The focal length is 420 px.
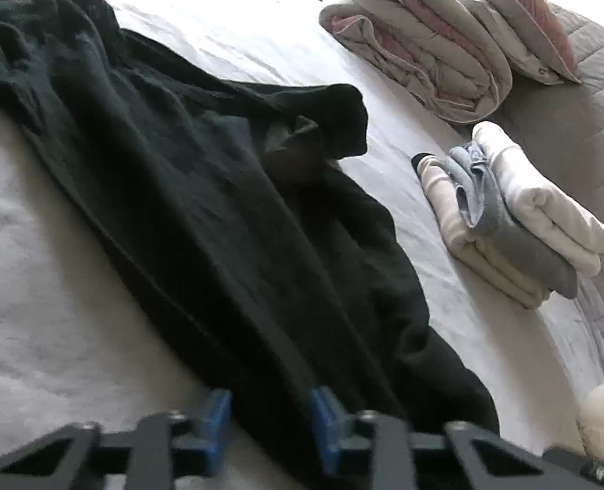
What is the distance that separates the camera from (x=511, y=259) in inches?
16.58

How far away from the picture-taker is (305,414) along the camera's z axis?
150 millimetres

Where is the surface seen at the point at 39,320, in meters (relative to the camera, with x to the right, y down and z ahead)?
(-0.092, 0.025, 0.126)

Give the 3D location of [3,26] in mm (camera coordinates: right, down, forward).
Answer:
(-185, -150, 193)

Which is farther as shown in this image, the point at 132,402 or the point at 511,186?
the point at 511,186

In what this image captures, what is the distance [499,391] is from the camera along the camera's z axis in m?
0.31

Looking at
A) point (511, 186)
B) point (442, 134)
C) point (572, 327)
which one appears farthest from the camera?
point (442, 134)

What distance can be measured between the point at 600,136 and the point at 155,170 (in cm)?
104.2

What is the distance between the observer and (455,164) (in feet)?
1.56

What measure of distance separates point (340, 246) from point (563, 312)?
21.45 inches

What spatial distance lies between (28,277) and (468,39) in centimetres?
104.7

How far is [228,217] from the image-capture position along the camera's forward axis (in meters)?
0.20

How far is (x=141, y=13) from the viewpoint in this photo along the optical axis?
35.8 centimetres

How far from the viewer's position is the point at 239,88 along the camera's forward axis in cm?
30.9

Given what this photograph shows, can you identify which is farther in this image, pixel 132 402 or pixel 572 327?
pixel 572 327

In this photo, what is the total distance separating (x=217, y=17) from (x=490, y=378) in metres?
0.51

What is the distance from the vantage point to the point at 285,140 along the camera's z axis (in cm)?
27.6

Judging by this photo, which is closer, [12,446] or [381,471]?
[381,471]

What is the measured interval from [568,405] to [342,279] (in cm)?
38.8

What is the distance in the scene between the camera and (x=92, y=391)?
0.12 m

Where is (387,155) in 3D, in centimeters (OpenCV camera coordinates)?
(10.4, -11.0, 49.7)

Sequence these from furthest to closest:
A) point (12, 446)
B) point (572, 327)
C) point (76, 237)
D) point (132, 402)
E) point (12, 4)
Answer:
1. point (572, 327)
2. point (12, 4)
3. point (76, 237)
4. point (132, 402)
5. point (12, 446)

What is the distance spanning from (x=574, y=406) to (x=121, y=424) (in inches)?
21.02
